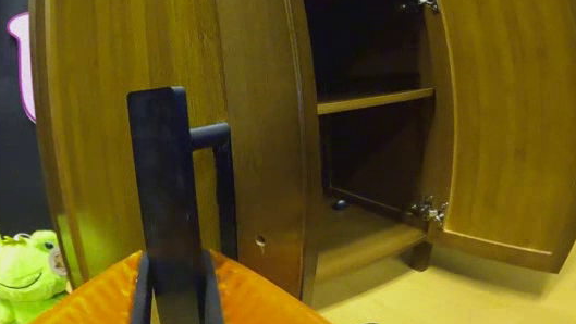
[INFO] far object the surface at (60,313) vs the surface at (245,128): the surface at (245,128)
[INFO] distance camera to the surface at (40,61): 23.5 cm
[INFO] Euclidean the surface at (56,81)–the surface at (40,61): 3.6 cm
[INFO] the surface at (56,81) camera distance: 23.1 cm
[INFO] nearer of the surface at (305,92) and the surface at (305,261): the surface at (305,92)
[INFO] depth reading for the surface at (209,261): 12.6 cm
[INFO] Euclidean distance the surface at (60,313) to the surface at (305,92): 11.7 cm
